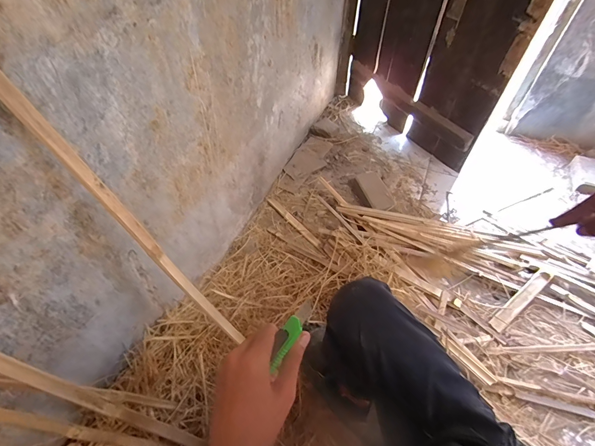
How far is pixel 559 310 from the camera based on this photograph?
1.054m

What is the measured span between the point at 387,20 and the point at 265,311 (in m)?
1.339

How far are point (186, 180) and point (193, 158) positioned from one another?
0.057 m

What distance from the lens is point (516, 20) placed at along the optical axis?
1.043 m

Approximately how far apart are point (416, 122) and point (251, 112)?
2.822ft

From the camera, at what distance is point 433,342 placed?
0.487 metres

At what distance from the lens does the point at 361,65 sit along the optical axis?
5.408ft

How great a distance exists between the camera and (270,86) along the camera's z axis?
1083 mm

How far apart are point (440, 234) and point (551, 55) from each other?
916 mm

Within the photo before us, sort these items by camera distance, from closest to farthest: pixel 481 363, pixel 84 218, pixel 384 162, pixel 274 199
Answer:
pixel 84 218 → pixel 481 363 → pixel 274 199 → pixel 384 162

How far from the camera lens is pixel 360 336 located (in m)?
0.465

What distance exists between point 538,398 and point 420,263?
1.537 feet

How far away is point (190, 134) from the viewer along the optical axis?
77.1cm

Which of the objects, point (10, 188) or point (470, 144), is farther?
point (470, 144)

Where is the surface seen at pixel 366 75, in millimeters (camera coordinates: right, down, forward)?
(346, -739, 1635)

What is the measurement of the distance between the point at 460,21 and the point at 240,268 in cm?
117.8

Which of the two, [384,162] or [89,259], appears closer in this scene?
[89,259]

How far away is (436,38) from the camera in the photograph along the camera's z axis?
1293mm

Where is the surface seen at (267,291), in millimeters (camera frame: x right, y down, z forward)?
(-97, 216, 1035)

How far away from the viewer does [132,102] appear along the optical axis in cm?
59.4

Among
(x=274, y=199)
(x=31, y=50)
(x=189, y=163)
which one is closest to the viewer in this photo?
(x=31, y=50)

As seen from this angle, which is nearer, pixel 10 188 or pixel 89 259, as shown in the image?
pixel 10 188

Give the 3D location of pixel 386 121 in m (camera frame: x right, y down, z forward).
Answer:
(0.450, -0.513, 1.650)
